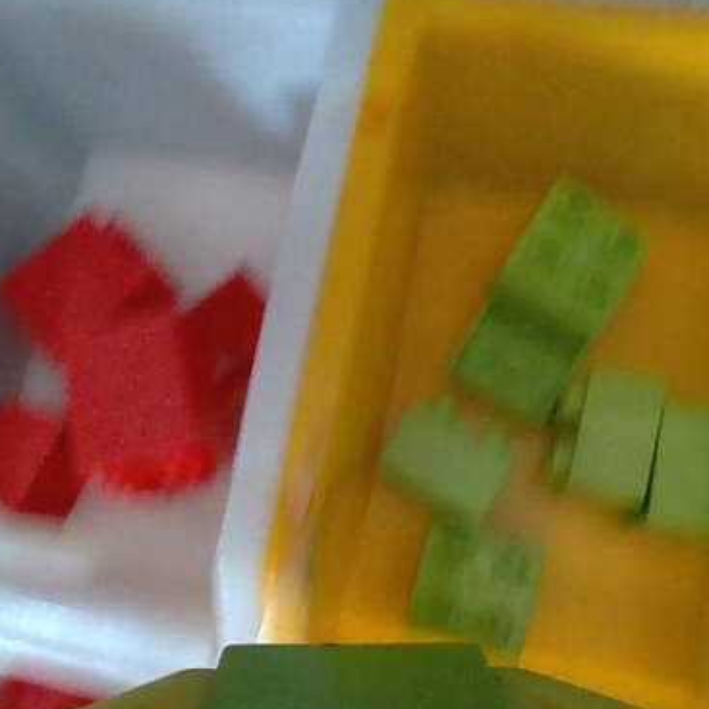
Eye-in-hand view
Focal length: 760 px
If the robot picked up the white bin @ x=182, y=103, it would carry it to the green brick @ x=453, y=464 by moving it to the right in the frame.
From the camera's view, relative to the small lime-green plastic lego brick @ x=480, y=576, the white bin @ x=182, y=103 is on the left.
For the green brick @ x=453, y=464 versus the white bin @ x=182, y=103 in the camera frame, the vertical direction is down.
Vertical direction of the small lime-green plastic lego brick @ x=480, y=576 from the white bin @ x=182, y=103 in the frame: down
